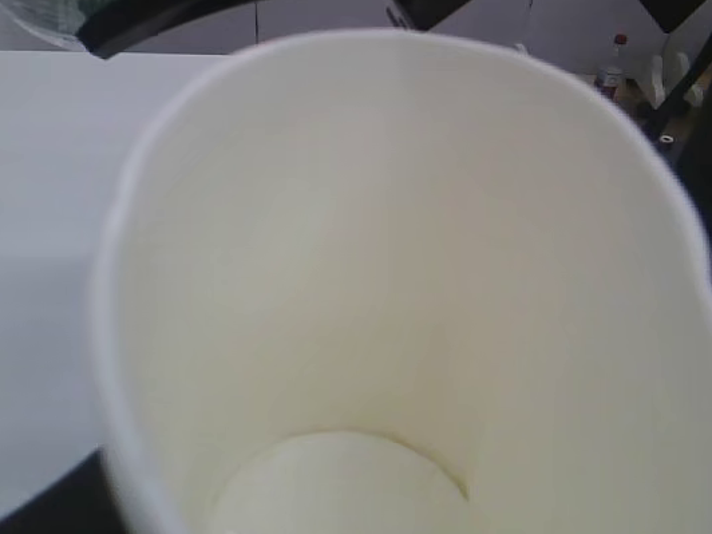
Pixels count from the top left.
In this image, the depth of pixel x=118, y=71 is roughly 44 centimetres.
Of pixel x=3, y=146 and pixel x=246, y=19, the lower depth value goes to pixel x=3, y=146.
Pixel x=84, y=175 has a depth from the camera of 34 centimetres.
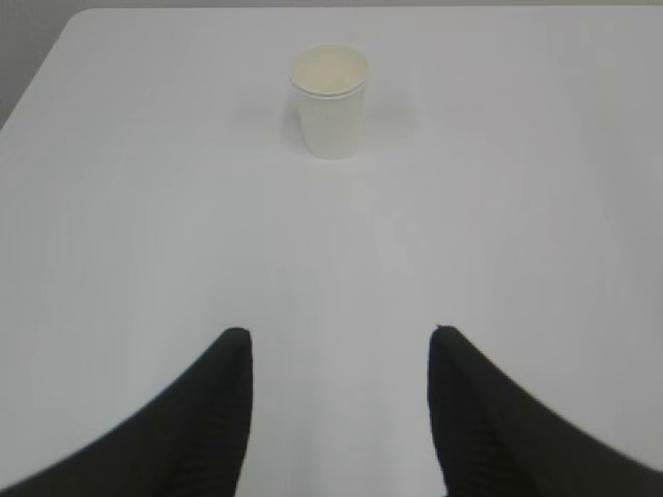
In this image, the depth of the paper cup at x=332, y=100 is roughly 43 centimetres.
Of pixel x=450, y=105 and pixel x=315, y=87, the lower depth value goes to pixel x=315, y=87.
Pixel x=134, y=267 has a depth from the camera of 41 centimetres.
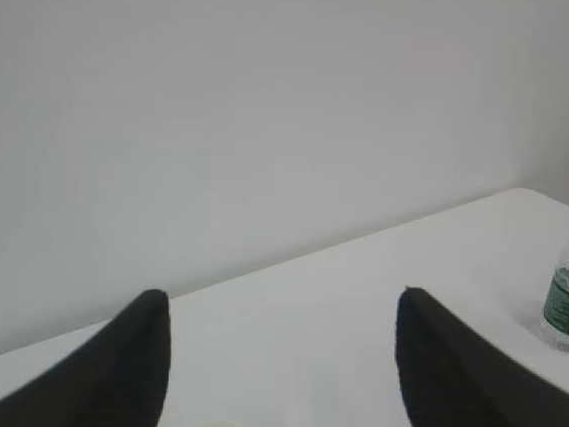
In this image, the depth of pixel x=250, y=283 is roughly 67 centimetres.
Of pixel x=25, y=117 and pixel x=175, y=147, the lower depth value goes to pixel x=25, y=117.
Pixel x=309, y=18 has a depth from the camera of 58 centimetres.
